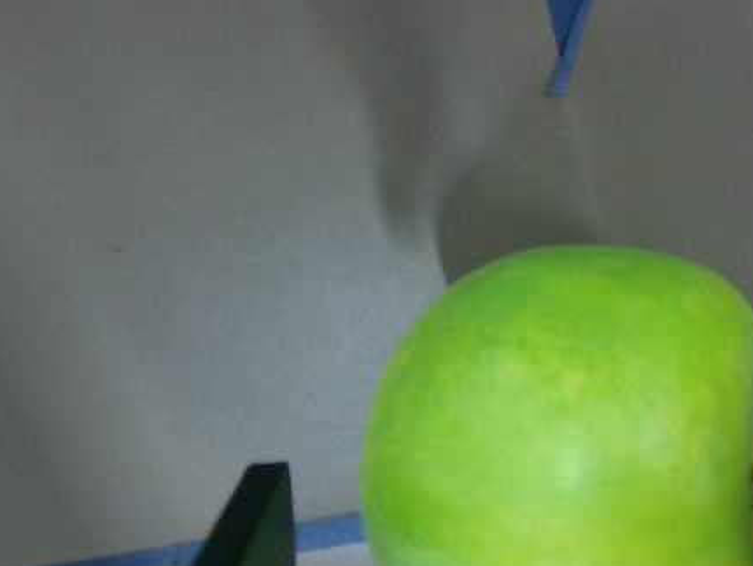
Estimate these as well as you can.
> Say the move that gets the fingers lined up with the green apple. Report lengths in metres. Answer in JSON. Use signs: + is left and up.
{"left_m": 0.00, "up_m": 0.02}
